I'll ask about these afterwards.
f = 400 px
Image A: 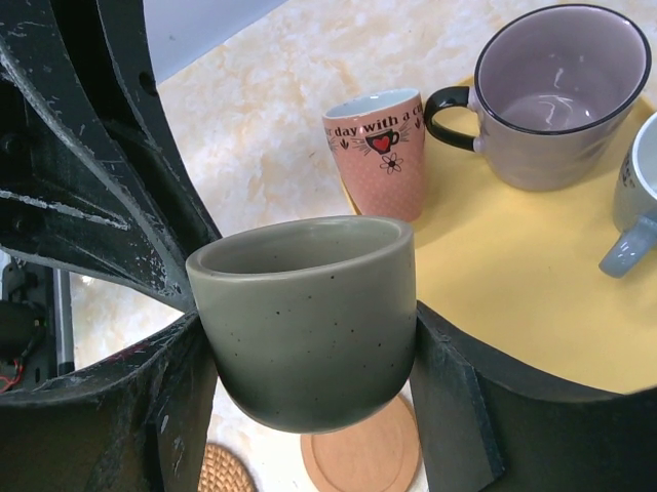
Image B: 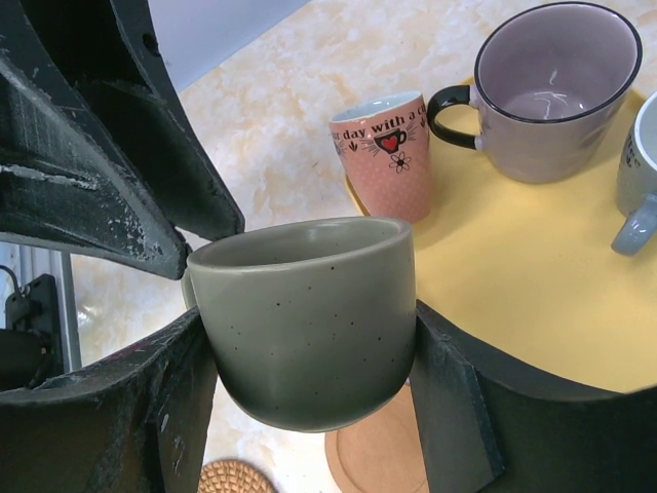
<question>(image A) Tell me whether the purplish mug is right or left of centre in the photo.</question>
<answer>right</answer>
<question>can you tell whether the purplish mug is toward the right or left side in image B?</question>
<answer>right</answer>
